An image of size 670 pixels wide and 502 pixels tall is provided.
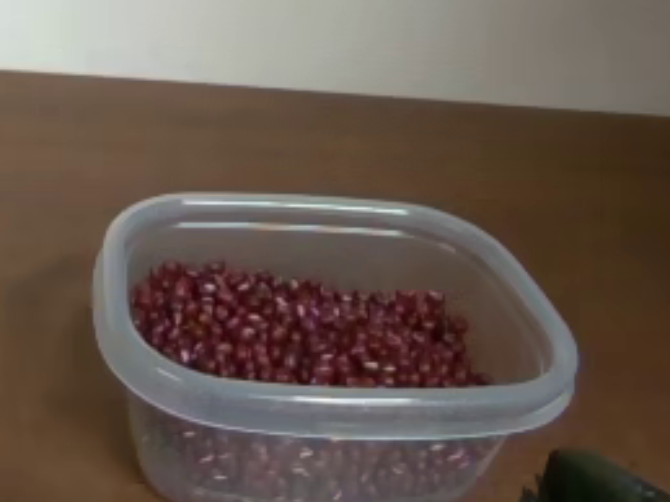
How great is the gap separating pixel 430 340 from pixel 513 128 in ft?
1.171

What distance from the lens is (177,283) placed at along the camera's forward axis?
328mm

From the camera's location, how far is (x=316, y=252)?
0.357 meters

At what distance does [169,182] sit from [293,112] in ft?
0.489

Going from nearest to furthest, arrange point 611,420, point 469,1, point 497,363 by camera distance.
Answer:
point 497,363 → point 611,420 → point 469,1

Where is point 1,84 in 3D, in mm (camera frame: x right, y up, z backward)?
(-234, 118, -556)

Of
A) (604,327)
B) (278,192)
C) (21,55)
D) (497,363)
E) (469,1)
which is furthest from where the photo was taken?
(469,1)

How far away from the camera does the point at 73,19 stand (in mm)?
570

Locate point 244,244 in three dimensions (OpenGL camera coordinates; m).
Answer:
(-0.038, 0.003, -0.345)

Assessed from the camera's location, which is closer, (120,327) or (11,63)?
(120,327)

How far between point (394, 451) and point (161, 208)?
0.400 ft

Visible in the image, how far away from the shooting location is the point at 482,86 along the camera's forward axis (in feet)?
2.272

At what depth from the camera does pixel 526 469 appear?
367mm

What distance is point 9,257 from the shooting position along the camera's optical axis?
1.301 ft

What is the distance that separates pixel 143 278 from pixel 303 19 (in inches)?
13.82

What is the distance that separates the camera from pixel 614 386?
427 millimetres

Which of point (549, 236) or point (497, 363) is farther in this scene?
point (549, 236)

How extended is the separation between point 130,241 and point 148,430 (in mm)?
69

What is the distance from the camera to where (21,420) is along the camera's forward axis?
315 millimetres

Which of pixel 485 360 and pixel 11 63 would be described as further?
pixel 11 63

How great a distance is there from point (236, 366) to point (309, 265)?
0.067m

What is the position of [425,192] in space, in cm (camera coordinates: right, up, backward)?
(5.3, 3.8, -55.3)

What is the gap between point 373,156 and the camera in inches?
22.89
